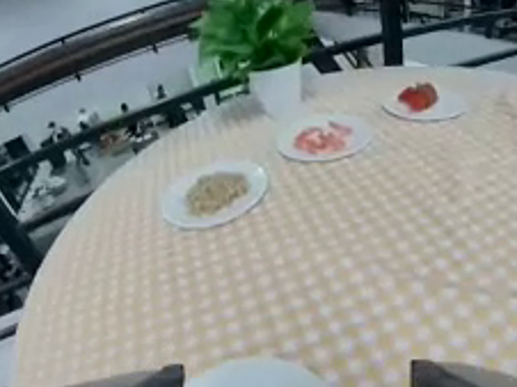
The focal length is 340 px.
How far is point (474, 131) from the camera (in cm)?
51.5
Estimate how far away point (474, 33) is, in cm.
353.6
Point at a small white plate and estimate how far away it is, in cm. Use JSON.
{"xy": [296, 127], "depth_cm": 60.5}
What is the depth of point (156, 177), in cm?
56.5
